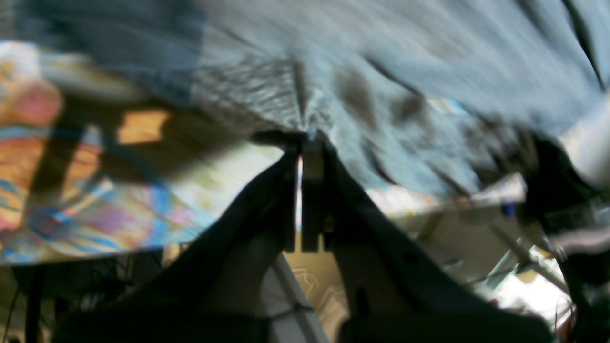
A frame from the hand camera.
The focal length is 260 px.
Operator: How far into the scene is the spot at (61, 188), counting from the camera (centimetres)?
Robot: Around 10.9 centimetres.
